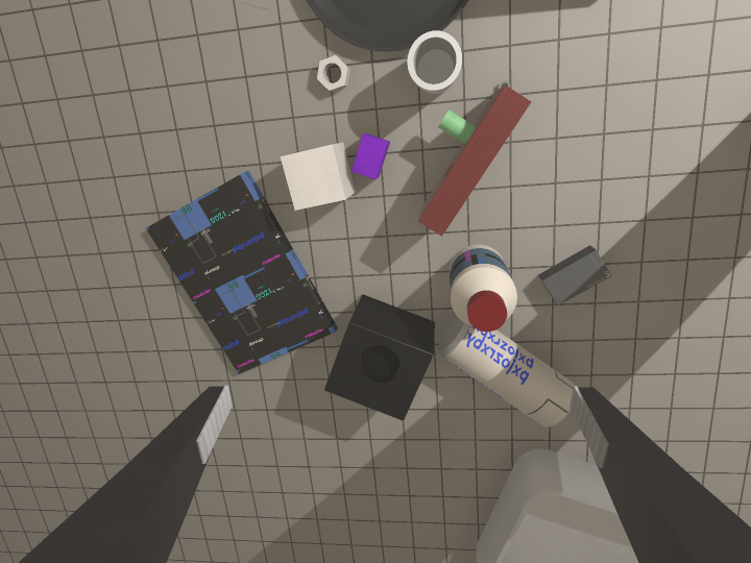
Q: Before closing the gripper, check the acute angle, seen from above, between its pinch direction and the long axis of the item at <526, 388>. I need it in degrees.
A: 35
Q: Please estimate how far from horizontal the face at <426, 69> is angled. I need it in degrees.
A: 0
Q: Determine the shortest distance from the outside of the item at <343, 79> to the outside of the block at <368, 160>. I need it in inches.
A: 1.8
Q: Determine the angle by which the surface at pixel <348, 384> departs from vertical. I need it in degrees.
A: 90
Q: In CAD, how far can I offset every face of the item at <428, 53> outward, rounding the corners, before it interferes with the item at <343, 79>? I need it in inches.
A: 2.2
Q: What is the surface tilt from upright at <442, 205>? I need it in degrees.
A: 90
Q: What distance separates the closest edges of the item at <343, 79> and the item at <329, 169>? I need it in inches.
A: 1.8
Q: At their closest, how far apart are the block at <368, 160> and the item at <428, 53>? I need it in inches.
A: 2.1
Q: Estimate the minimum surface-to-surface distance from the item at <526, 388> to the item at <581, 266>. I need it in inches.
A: 2.1
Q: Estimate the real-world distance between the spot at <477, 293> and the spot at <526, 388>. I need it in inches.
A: 5.3
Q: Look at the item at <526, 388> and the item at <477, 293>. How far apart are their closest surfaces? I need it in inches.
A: 0.3
